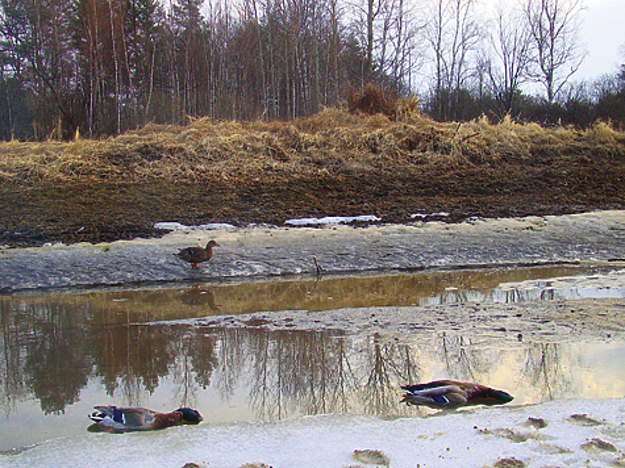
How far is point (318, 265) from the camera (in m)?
8.055
